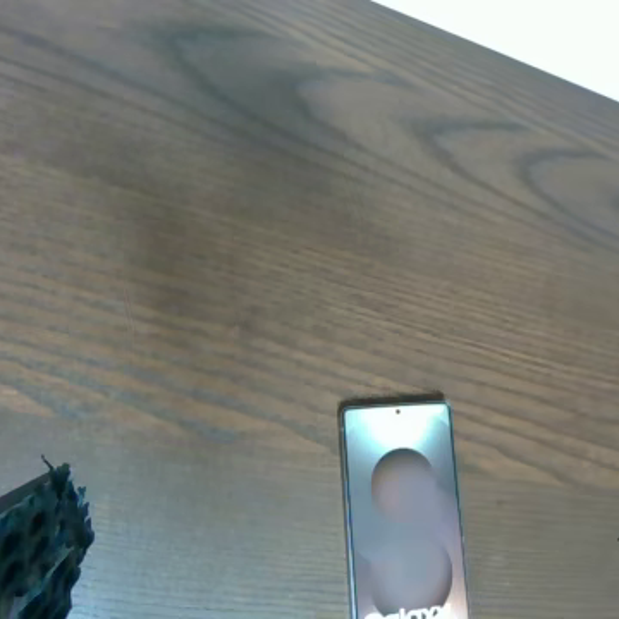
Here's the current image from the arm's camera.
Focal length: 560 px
Operator: How would the gripper need to translate, in its own coordinates, for its tips to touch the phone?
Robot: 1.4 inches right, 7.8 inches down and 7.4 inches forward to get there.
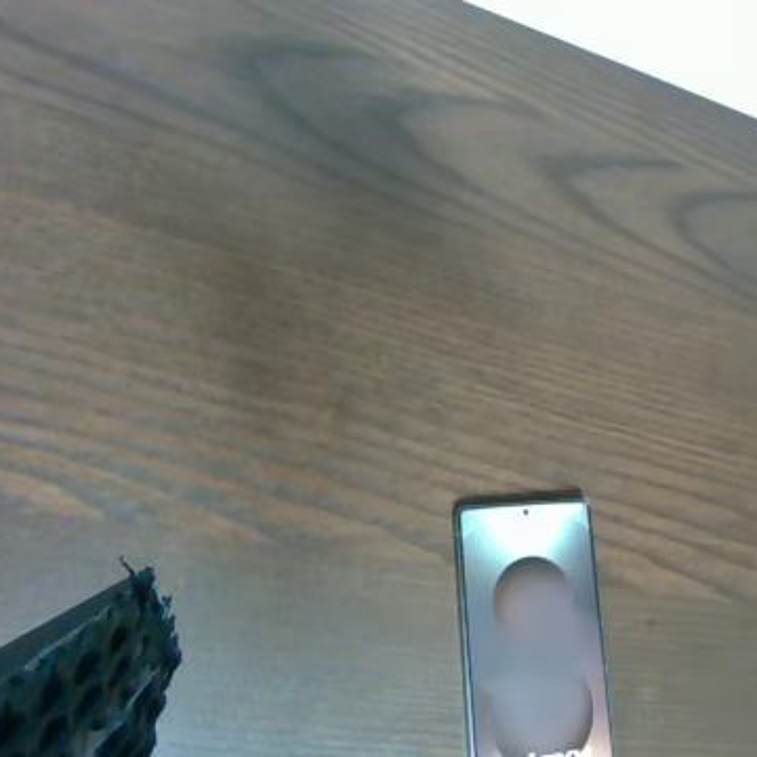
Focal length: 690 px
Operator: How would the gripper need to translate, in its own coordinates, for its tips to touch the phone?
Robot: 1.4 inches right, 8.3 inches down and 7.0 inches forward to get there.
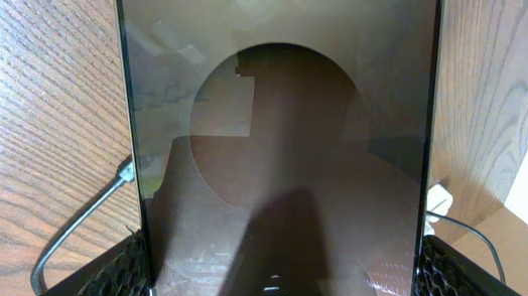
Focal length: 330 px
Operator: How would the gripper need to translate, in its own coordinates, for its tips to touch the phone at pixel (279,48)?
Robot: 0.1 inches right, 2.3 inches up and 0.4 inches forward to get there.
